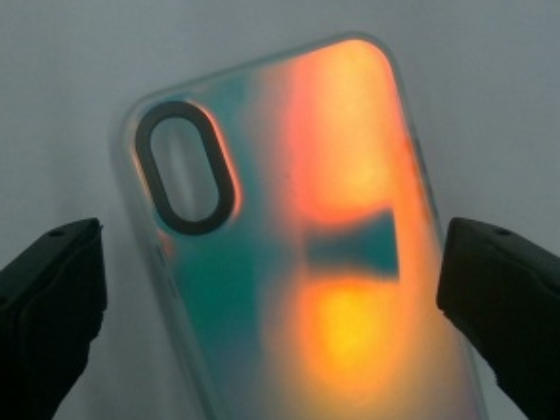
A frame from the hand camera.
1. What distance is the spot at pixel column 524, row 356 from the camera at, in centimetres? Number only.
7.4
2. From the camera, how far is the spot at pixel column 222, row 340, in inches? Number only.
4.7
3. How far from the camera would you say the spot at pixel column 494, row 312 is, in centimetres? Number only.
8.0
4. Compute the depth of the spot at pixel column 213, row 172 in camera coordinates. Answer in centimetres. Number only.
11.5
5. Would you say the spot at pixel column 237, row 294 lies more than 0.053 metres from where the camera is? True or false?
True.
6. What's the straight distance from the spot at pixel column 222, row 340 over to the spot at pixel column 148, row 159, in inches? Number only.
2.2
